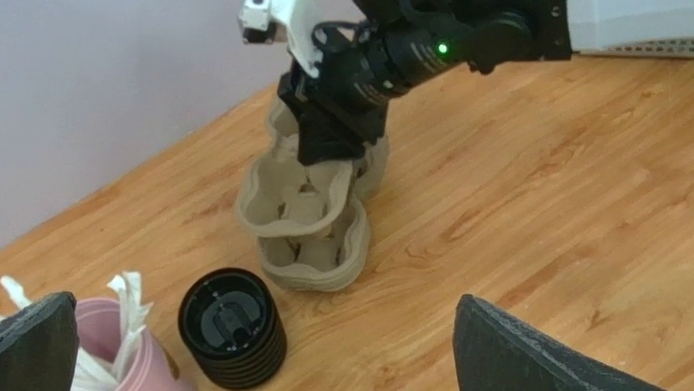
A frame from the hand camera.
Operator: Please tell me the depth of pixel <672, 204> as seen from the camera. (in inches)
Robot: 28 in
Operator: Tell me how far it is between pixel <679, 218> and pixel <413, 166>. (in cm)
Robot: 27 cm
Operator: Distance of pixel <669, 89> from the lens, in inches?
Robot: 31 in
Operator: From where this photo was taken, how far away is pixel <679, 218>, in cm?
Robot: 69 cm
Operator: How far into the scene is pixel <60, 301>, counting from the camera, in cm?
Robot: 13 cm
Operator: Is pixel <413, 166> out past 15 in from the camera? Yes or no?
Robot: yes
